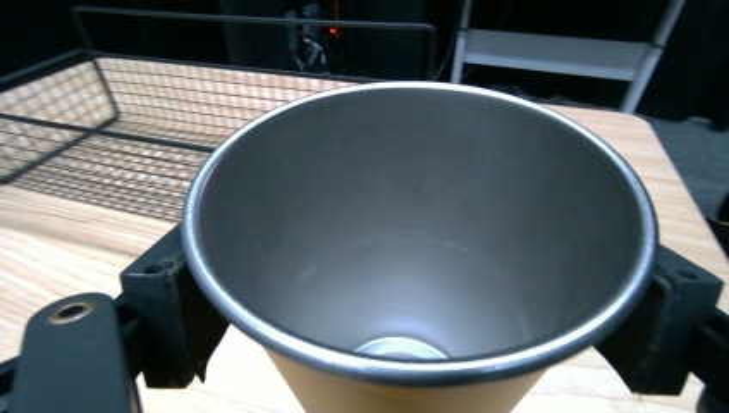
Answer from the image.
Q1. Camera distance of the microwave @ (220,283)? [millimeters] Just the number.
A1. Can't see any microwave.

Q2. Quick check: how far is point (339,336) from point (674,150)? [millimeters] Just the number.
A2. 1909

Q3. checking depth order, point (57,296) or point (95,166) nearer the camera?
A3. point (57,296)

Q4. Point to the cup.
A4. (422,240)

